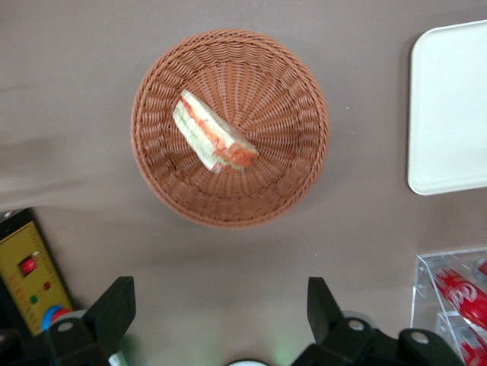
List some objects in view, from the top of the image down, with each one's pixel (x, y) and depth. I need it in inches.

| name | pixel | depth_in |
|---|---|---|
| brown wicker basket | [250, 80] | 17.8 |
| wrapped sandwich | [219, 146] | 14.8 |
| white plastic tray | [447, 148] | 19.6 |
| yellow black control box | [32, 289] | 19.5 |
| red soda bottle | [466, 298] | 18.5 |
| clear acrylic box | [431, 311] | 23.8 |

